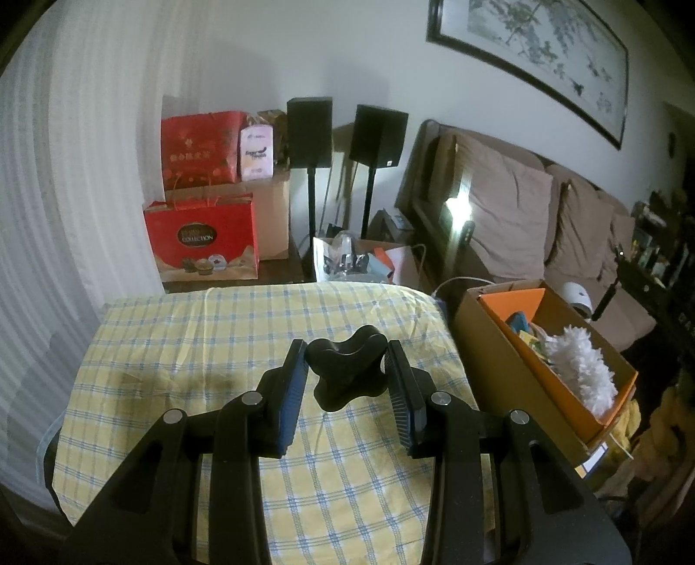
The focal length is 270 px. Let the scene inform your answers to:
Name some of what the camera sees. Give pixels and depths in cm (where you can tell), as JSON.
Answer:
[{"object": "brown sofa", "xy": [513, 217], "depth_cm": 87.2}, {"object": "orange liner", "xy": [513, 304], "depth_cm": 44.2}, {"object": "yellow checked cloth", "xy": [217, 339], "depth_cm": 35.2}, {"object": "black lobed knob", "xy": [345, 376], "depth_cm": 10.6}, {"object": "white fluffy duster", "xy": [578, 365]}]

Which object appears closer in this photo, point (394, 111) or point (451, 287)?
point (451, 287)

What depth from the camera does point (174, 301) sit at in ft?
1.295

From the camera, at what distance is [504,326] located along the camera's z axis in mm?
334

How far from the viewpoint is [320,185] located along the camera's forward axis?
3.610ft

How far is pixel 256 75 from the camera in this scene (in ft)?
2.560

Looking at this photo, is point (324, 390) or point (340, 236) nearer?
point (324, 390)

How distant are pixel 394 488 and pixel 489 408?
216 millimetres

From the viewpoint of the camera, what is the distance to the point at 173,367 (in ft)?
0.980

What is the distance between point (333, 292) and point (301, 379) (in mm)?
367

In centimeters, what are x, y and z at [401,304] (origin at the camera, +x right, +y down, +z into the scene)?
(9.6, 4.3, 45.4)

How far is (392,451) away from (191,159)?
2.494 feet

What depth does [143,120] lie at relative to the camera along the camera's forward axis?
1.459 ft

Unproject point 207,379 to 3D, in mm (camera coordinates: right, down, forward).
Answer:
(-177, 128, 296)

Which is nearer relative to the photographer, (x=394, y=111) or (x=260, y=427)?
(x=260, y=427)

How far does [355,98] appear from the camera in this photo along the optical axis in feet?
2.937

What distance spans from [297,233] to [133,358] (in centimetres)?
88.6

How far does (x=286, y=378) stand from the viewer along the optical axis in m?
0.084
